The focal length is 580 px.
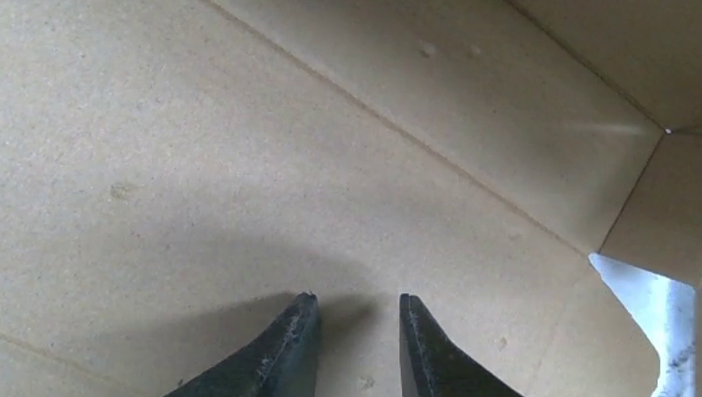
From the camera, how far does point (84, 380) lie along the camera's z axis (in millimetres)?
133

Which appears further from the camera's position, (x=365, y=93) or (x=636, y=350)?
(x=636, y=350)

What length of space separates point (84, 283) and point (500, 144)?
0.114 metres

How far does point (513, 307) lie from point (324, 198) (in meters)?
0.066

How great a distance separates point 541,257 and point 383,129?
0.063 meters

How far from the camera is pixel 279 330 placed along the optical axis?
117 mm

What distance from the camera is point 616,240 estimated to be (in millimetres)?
176

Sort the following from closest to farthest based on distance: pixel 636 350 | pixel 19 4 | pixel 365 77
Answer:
1. pixel 19 4
2. pixel 365 77
3. pixel 636 350

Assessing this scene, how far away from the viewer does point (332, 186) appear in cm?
15.2

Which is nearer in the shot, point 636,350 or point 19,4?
point 19,4

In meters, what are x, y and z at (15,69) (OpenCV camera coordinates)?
(-0.071, -0.027, 0.129)

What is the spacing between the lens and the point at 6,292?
0.420 ft

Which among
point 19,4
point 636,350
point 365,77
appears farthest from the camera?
point 636,350

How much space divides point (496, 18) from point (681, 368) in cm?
13.0

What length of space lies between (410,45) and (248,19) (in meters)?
0.043

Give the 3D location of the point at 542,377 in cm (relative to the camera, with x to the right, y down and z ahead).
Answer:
(5.9, 5.5, 17.3)

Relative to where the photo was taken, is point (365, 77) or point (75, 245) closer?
point (75, 245)

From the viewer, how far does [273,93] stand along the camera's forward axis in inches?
5.80

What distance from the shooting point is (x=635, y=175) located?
17.9 cm

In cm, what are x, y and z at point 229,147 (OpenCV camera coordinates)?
(-2.9, -1.2, 14.3)

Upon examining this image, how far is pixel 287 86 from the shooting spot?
0.486 feet

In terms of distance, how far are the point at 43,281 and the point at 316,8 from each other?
3.57 inches

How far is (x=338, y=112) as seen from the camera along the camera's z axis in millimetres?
153
